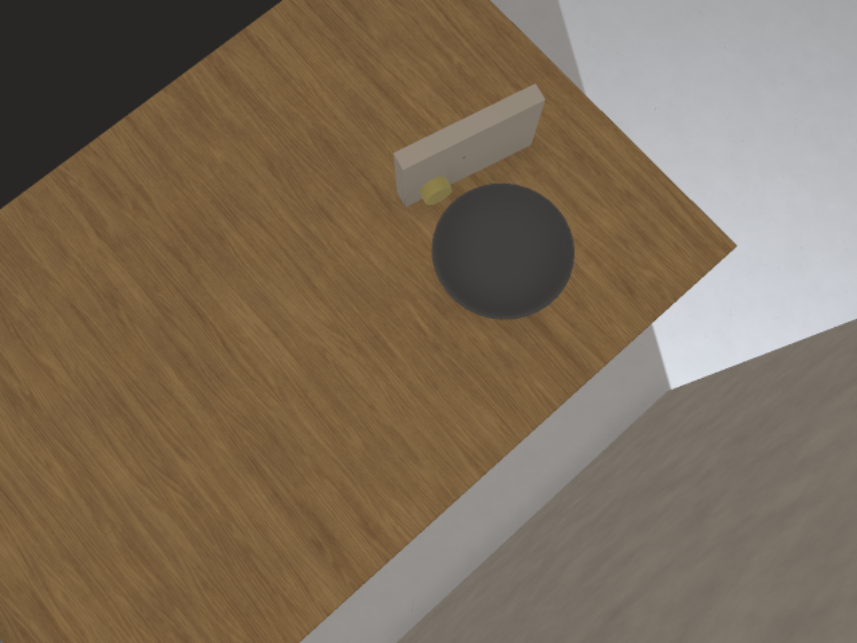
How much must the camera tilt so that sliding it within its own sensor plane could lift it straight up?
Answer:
78 degrees.
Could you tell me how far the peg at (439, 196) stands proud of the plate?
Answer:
0.020 metres.
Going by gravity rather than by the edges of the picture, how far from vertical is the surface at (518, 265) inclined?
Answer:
90 degrees.
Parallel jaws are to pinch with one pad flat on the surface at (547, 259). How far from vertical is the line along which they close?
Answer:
40 degrees.
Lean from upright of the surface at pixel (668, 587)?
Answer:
0 degrees.
